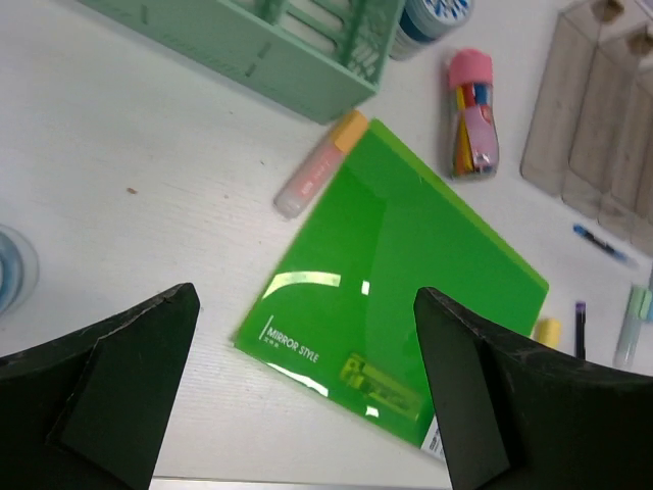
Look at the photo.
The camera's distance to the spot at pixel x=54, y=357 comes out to 3.1 inches.
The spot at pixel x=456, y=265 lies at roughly 17.0 inches from the camera.
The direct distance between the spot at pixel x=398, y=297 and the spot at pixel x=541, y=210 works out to 9.3 inches.
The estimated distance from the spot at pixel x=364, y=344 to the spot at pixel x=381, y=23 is 10.9 inches.
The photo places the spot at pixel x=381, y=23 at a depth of 12.4 inches.
